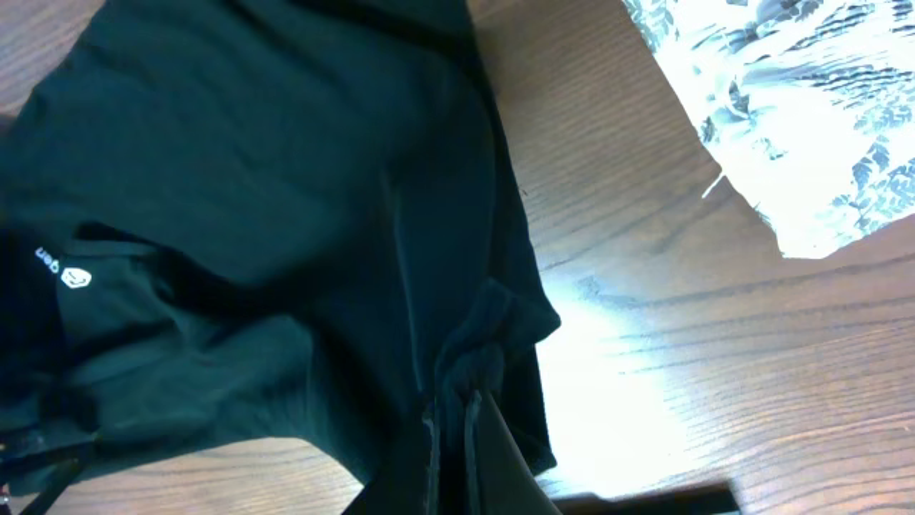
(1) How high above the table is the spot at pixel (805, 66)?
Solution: 4 centimeters.
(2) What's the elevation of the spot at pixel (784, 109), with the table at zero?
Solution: 4 centimeters.
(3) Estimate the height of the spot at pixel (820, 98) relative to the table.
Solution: 5 centimeters.
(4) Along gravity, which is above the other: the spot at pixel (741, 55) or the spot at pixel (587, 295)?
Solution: The spot at pixel (741, 55).
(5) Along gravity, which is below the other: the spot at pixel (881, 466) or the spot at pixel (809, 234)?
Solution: The spot at pixel (881, 466).
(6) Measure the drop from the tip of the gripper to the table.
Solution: 23 centimeters.
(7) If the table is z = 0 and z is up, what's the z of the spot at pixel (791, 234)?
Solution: 3 centimeters.
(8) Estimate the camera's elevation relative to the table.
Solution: 31 centimeters.
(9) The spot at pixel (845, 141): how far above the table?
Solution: 3 centimeters.
